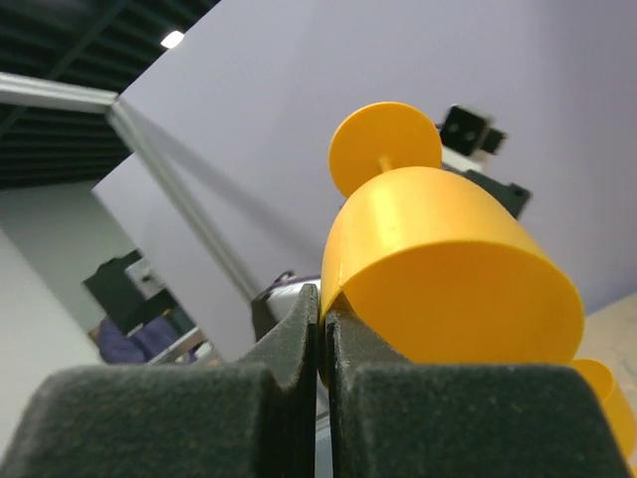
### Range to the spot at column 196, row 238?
90.5 centimetres, roughly.

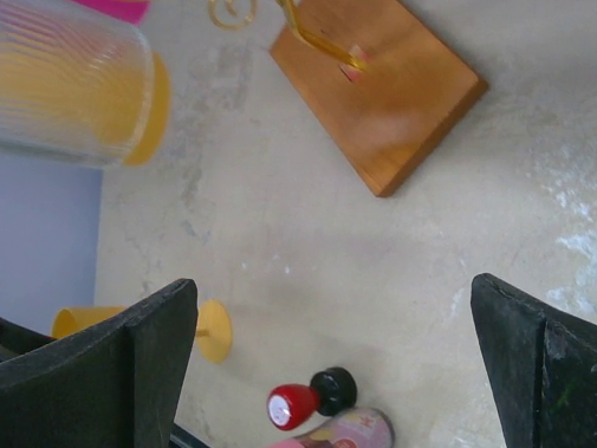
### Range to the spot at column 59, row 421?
7.8 centimetres, roughly.

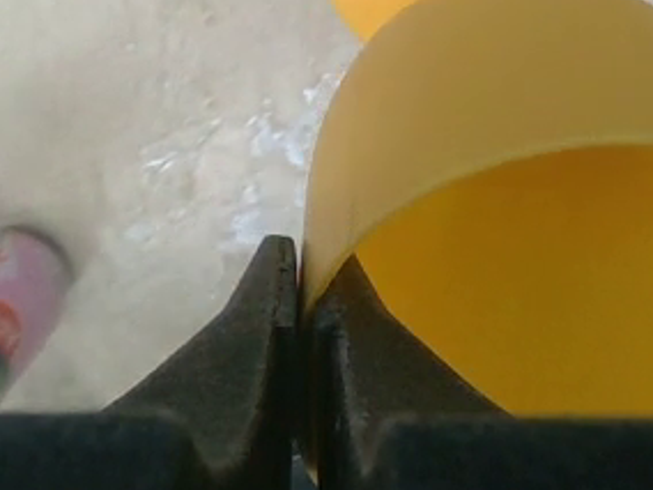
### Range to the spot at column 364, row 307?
11.7 centimetres, roughly.

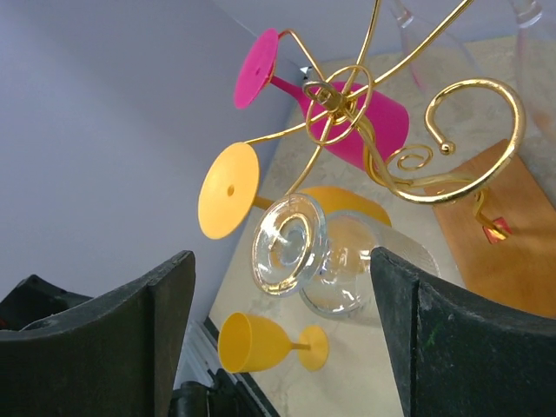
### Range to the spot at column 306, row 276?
17.1 centimetres, roughly.

